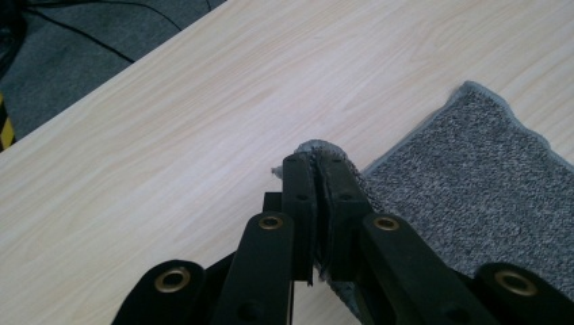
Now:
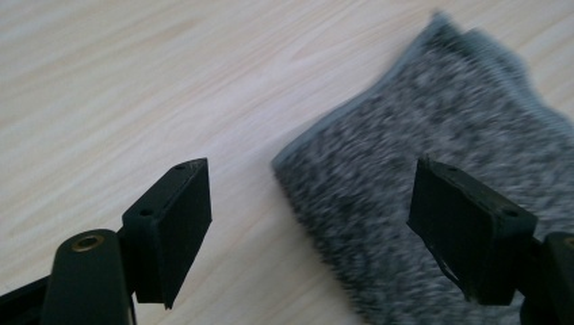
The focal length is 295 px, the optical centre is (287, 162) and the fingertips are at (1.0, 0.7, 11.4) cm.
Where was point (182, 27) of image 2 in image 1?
[265, 94]
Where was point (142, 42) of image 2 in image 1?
[239, 107]
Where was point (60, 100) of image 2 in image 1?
[190, 152]
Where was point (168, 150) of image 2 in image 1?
[268, 180]
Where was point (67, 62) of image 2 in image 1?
[191, 126]
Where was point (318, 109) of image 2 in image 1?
[366, 143]
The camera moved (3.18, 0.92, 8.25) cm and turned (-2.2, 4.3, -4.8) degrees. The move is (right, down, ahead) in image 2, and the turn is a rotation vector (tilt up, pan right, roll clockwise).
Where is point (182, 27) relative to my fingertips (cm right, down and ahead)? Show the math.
Same point in image 1: (265, 94)
Lens distortion: small
With the camera's turn undone = (265, 94) rotated by (2.2, -4.3, 4.8) degrees = (249, 79)
Parallax in x = 249 − 182 = 67 px
Pixels from centre = 249 − 287 = -38 px
Depth = (focal length × move right − pixels from centre × move ahead) ÷ parallax = (295 × 3.18 − (-38) × 8.25) ÷ 67 = (938.1 − (-313.5)) ÷ 67 = 1251.6 ÷ 67 = 18.7 cm
Right of the camera = (x − centre x) × depth ÷ focal length = (182 − 287) × 18.7 ÷ 295 = -6.7 cm
Down from the camera = (y − centre y) × depth ÷ focal length = (27 − 162) × 18.7 ÷ 295 = -8.6 cm
From the fingertips = (right, down, depth) − fingertips = (-6.7, -8.6, 18.7) − (1.0, 0.7, 11.4) = (-7.7, -9.3, 7.3) cm
Between the fingers? no
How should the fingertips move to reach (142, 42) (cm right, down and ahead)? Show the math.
Same point in image 1: (239, 107)
Lens distortion: small
With the camera's turn undone = (239, 107) rotated by (2.2, -4.3, 4.8) degrees = (221, 89)
Parallax in x = 221 − 142 = 79 px
Pixels from centre = 221 − 287 = -66 px
Depth = (focal length × move right − pixels from centre × move ahead) ÷ parallax = (295 × 3.18 − (-66) × 8.25) ÷ 79 = (938.1 − (-544.5)) ÷ 79 = 1482.6 ÷ 79 = 18.8 cm
Right of the camera = (x − centre x) × depth ÷ focal length = (142 − 287) × 18.8 ÷ 295 = -9.2 cm
Down from the camera = (y − centre y) × depth ÷ focal length = (42 − 162) × 18.8 ÷ 295 = -7.6 cm
From the fingertips = (right, down, depth) − fingertips = (-9.2, -7.6, 18.8) − (1.0, 0.7, 11.4) = (-10.2, -8.3, 7.4) cm
Between the fingers? no
